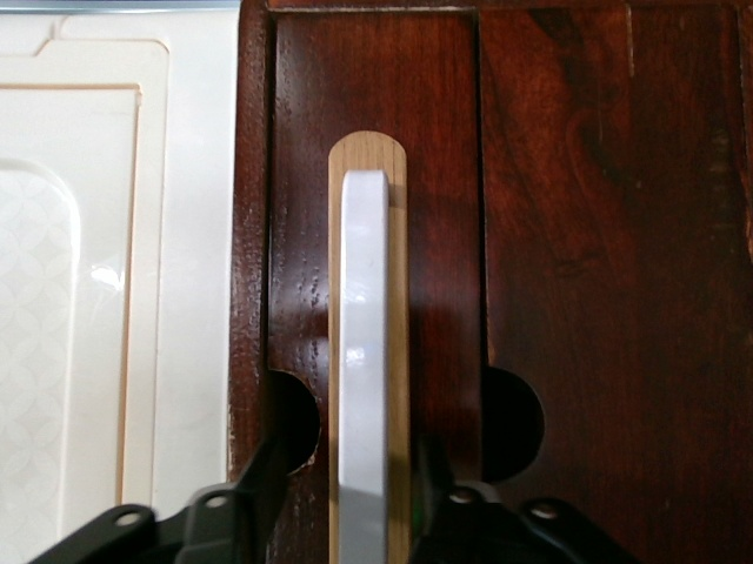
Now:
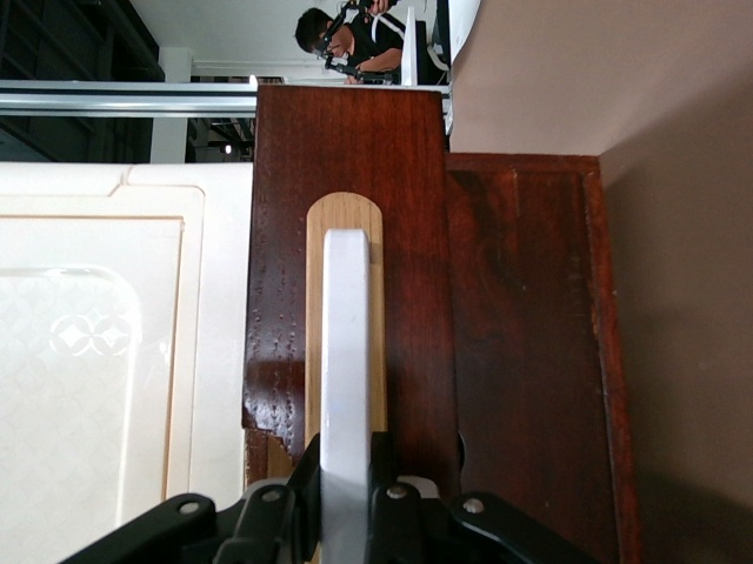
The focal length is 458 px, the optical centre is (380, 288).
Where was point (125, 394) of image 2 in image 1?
[66, 332]
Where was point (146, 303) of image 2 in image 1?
[91, 208]
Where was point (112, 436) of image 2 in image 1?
[51, 389]
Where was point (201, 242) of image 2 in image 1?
[165, 121]
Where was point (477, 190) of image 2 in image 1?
[569, 38]
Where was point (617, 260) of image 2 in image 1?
out of view
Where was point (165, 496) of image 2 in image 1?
[121, 471]
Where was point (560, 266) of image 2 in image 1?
[697, 150]
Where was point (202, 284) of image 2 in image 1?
[168, 181]
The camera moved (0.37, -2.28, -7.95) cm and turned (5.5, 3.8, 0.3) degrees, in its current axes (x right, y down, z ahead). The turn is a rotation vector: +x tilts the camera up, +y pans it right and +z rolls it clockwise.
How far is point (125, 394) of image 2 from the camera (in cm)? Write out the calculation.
In image 1: (66, 332)
Lens distortion: small
With the camera's turn undone = (66, 332) rotated by (-5.5, -3.8, -0.3) degrees = (14, 382)
Shift in x = 14 - 125 = -111 px
Pixels from centre = 14 - 380 = -366 px
Depth = (focal length · move right - pixels from centre · move ahead) / shift = (458 · 0.37 - (-366) · (-7.95)) / (-111) = (169.46 - 2909.7) / (-111) = -2740.24 / (-111) = 24.7 cm
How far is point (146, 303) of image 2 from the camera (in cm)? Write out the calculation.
In image 1: (91, 208)
Lens distortion: small
With the camera's turn undone = (91, 208) rotated by (-5.5, -3.8, -0.3) degrees = (50, 252)
Shift in x = 50 - 146 = -96 px
Pixels from centre = 50 - 380 = -330 px
Depth = (focal length · move right - pixels from centre · move ahead) / shift = (458 · 0.37 - (-330) · (-7.95)) / (-96) = (169.46 - 2623.5) / (-96) = -2454.04 / (-96) = 25.6 cm
